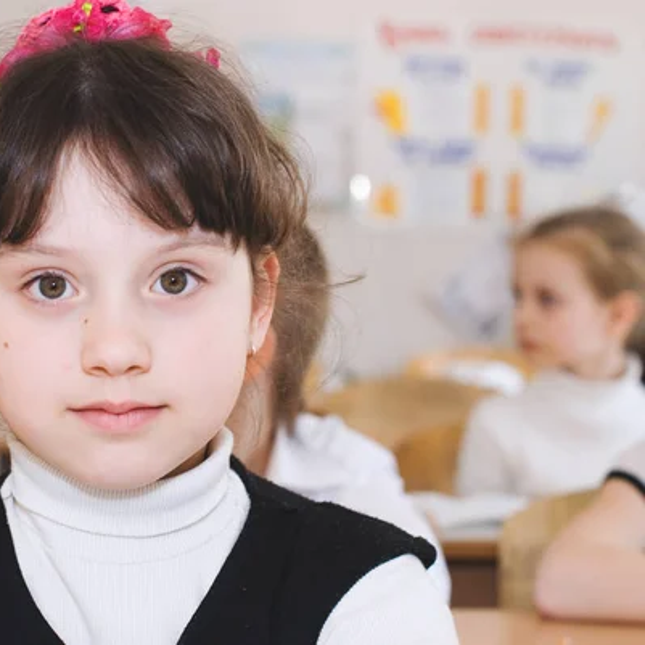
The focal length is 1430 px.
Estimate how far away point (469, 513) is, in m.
2.379
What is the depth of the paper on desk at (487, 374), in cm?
468.0
